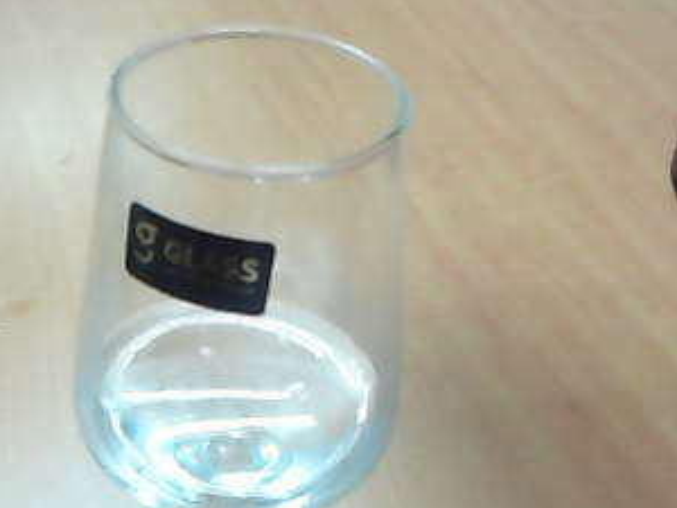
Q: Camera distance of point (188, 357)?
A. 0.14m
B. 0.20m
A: B
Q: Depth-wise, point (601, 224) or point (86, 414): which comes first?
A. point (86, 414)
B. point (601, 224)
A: A
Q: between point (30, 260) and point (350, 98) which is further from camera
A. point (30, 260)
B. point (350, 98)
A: A
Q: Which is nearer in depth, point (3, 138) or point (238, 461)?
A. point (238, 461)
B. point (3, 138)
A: A
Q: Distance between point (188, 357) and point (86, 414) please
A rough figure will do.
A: 0.04m
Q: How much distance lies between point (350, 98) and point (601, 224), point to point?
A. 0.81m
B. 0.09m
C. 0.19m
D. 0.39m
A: D
